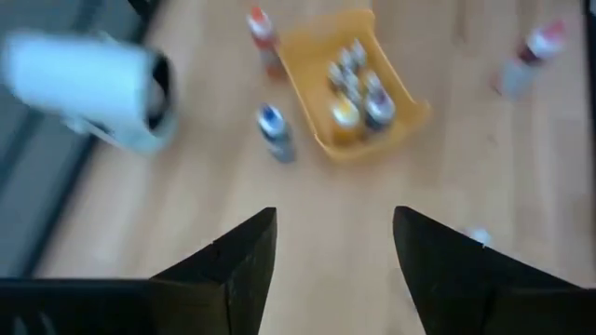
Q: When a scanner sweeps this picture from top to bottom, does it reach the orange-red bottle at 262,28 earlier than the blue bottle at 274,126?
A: yes
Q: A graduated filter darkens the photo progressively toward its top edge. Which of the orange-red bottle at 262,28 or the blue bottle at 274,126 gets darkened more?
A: the orange-red bottle
